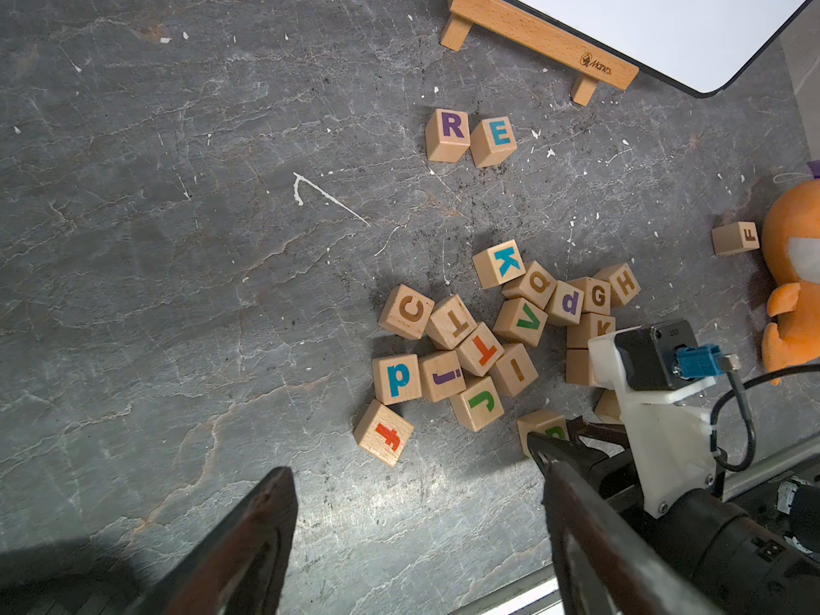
To grab the wooden stand near (572, 49), do I steer left or right?

right

What's the remaining forward stroke to the wooden stand near (572, 49), in cm?

31.1 cm

